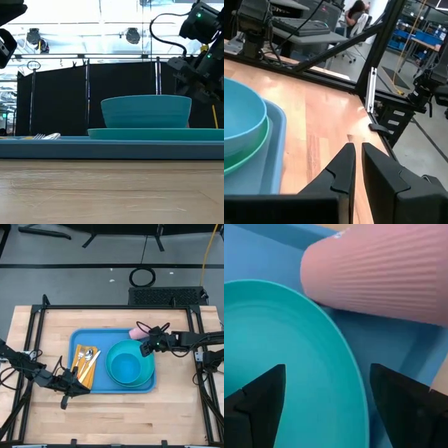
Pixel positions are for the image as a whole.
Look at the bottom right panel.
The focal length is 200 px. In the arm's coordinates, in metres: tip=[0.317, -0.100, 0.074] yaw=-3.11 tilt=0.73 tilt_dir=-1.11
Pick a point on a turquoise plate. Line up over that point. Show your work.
Turquoise plate: at (294, 336)
Where the gripper would land: (346, 381)
Offset right in the image ≈ -0.050 m
Offset up in the image ≈ 0.046 m
Image right, in the arm's axes = (cos(yaw), sin(yaw)) = (cos(-3.11), sin(-3.11)) = (-1.000, -0.032)
Image up, in the arm's axes = (-sin(yaw), cos(yaw)) = (0.032, -1.000)
Move = offset right · image right + offset up · image up = -0.050 · (-1.000, -0.032) + 0.046 · (0.032, -1.000) = (0.051, -0.044) m
Goal = tip + move = (0.317, -0.100) + (0.051, -0.044) = (0.368, -0.144) m
Length of the move = √(0.051² + (-0.044)²) = 0.067 m
Lined up already (within 0.02 m)? 0.067 ≥ 0.02, so no
